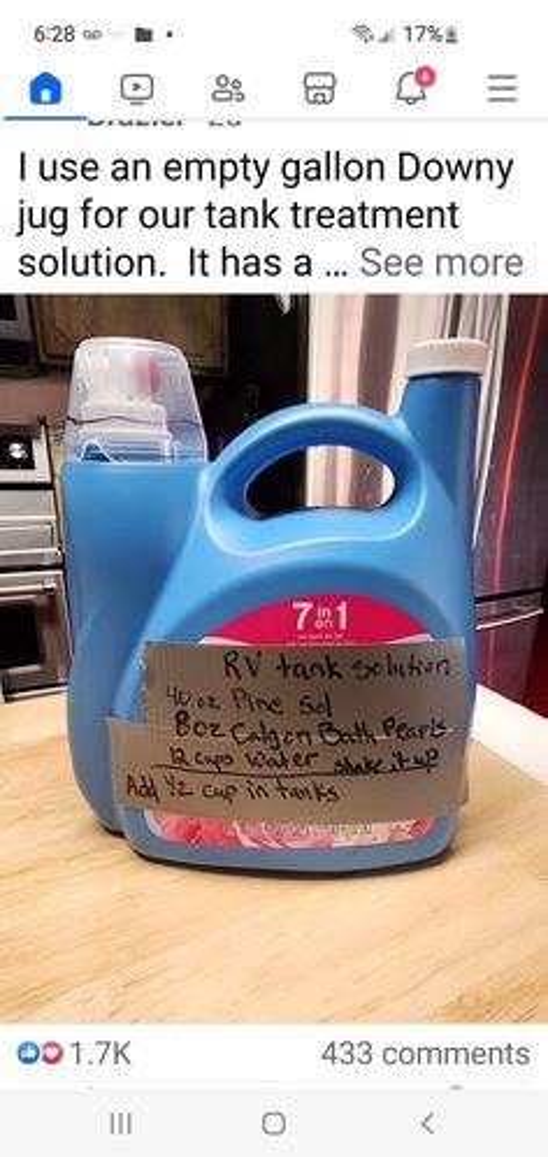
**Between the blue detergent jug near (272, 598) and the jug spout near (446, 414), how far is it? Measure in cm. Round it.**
Close to 14 cm.

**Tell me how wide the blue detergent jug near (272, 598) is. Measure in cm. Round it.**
Around 26 cm, I'd say.

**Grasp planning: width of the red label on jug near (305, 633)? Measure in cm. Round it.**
About 16 cm.

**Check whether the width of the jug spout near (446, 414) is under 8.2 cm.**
Yes

